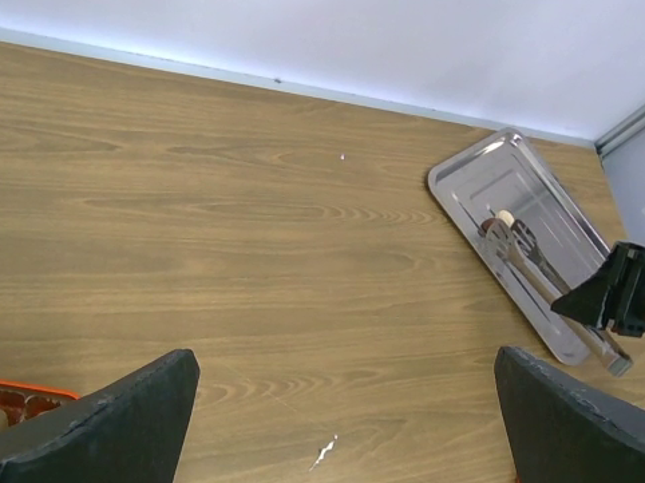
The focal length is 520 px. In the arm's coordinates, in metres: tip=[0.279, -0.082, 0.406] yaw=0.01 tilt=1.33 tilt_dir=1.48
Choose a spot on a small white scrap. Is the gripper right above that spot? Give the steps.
Small white scrap: at (328, 447)
Where the gripper would land: (181, 481)
Offset right in the picture ~ 0.144 m
Offset up in the picture ~ 0.039 m
Picture right, in the arm's axes = (cos(yaw), sin(yaw)) = (cos(0.01), sin(0.01)) = (1.000, 0.010)
Picture up, in the arm's axes = (-sin(yaw), cos(yaw)) = (-0.010, 1.000)
Move = offset right * picture right + offset up * picture up = 0.144 * (1.000, 0.010) + 0.039 * (-0.010, 1.000) = (0.144, 0.040) m
Goal = tip + move = (0.279, -0.082) + (0.144, 0.040) = (0.423, -0.042) m
Length of the move = sqrt(0.144**2 + 0.040**2) = 0.149 m
Lined up (within 0.02 m)? 0.149 >= 0.02, so no
